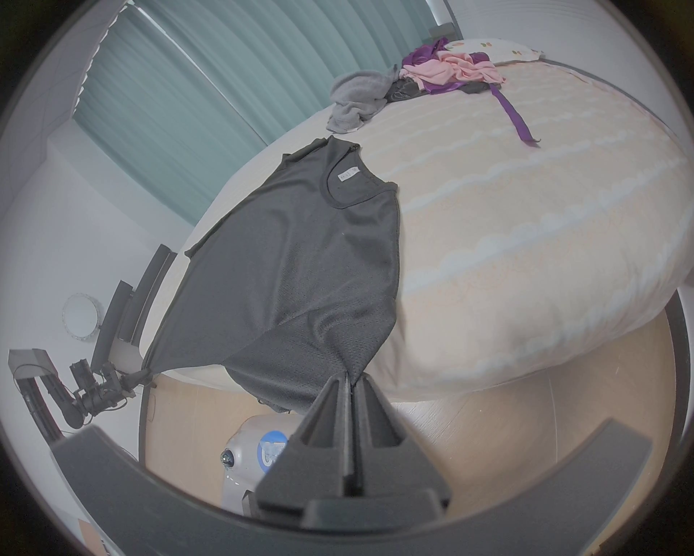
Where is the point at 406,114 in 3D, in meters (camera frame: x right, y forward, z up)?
(0.122, 0.294, 0.329)

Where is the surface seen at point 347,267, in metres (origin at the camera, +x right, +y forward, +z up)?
(0.001, 0.162, 0.009)

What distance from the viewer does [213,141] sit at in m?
1.274

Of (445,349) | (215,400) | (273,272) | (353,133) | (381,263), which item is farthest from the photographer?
(215,400)

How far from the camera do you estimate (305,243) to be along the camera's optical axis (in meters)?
0.210

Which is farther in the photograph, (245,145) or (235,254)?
(245,145)

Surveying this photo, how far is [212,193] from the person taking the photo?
5.799 ft

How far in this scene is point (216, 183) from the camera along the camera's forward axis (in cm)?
166.2

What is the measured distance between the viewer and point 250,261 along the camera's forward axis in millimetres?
264

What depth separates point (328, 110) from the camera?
78.2cm

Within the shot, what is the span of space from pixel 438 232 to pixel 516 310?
81mm

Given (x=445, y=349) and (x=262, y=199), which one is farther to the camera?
(x=262, y=199)

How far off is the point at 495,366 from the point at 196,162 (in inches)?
96.86

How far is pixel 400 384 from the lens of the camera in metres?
0.124

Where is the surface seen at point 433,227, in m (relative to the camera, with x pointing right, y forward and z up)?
(0.072, 0.144, 0.042)

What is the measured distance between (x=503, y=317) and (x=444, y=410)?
0.430 metres

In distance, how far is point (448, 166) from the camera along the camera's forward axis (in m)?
0.169

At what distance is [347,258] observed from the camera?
166 mm

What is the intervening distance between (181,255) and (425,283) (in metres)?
1.086

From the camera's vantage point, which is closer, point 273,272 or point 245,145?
point 273,272

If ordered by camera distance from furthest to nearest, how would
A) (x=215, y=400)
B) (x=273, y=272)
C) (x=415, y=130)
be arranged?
(x=215, y=400)
(x=415, y=130)
(x=273, y=272)

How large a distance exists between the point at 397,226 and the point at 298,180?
0.257 metres

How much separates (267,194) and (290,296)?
12.65 inches
